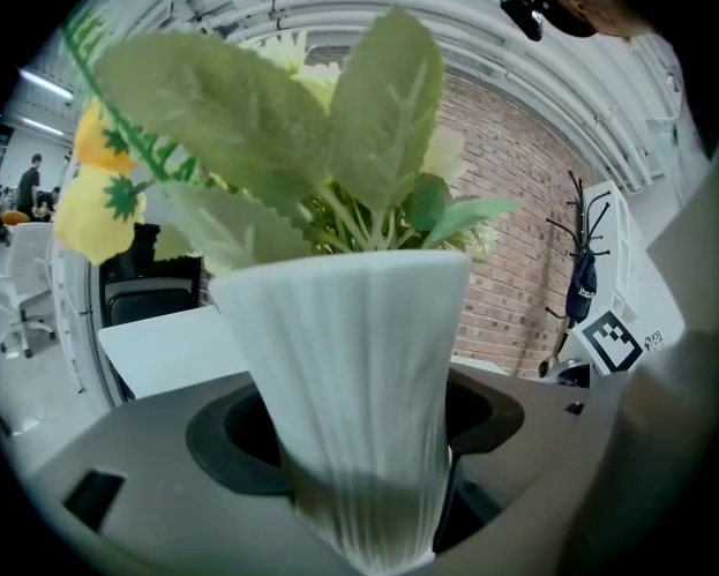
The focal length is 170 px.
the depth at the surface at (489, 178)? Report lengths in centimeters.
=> ~67.1 cm
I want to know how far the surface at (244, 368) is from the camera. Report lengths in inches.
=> ~13.0 in
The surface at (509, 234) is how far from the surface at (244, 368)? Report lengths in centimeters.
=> ~116.5 cm
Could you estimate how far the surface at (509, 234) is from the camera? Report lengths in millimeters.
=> ~694 mm
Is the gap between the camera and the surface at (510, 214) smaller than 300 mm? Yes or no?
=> no
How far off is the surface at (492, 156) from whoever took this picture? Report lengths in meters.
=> ~0.657 m
